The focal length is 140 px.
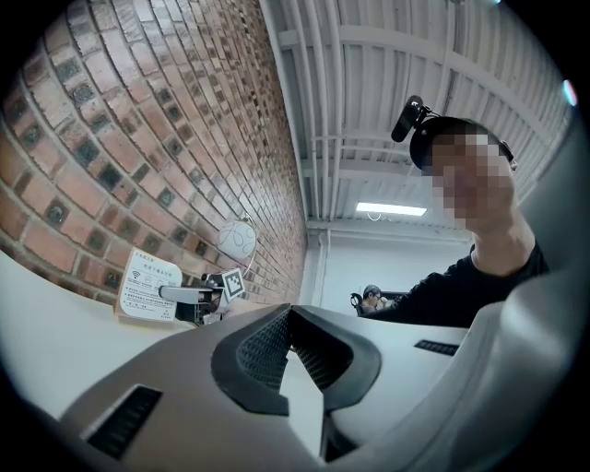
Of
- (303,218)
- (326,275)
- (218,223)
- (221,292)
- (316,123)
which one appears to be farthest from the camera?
(326,275)

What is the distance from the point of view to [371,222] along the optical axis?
279.6 cm

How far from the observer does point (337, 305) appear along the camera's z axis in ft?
8.184

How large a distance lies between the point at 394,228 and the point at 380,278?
1.147 m

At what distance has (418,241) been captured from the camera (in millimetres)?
2575

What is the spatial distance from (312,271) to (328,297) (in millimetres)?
630

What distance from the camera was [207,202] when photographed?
0.439 metres

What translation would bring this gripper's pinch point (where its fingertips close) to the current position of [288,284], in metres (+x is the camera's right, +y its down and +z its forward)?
(-0.043, 0.622, 1.583)

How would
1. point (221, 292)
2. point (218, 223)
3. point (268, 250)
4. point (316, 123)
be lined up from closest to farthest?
1. point (221, 292)
2. point (218, 223)
3. point (268, 250)
4. point (316, 123)

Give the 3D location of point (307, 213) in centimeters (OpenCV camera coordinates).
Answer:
(33.9, -36.5, 279.9)

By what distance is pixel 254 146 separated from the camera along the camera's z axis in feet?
2.217

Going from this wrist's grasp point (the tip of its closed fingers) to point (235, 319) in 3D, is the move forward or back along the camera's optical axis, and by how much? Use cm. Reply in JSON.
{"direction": "back", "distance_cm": 3.4}

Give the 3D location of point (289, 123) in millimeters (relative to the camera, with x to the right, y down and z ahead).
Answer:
(-8, -1058, 1156)

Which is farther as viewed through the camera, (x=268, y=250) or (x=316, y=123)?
(x=316, y=123)

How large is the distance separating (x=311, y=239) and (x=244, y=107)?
2932 millimetres

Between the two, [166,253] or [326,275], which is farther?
[326,275]

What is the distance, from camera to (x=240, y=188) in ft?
1.997

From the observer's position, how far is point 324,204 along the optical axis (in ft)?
7.554

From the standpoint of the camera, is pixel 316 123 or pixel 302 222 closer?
pixel 316 123

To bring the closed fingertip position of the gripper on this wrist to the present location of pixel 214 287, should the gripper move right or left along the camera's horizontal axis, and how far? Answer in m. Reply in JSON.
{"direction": "left", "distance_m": 0.184}

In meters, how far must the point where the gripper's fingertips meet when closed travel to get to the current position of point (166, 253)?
0.404

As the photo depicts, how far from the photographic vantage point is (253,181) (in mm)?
706

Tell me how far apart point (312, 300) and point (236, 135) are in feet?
8.936

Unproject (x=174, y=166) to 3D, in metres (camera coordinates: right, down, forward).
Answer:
(-0.328, -0.184, 0.303)

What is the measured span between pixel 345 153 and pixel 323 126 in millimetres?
801

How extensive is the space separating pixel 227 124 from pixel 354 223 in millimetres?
2902

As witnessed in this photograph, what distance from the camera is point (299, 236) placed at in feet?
6.983
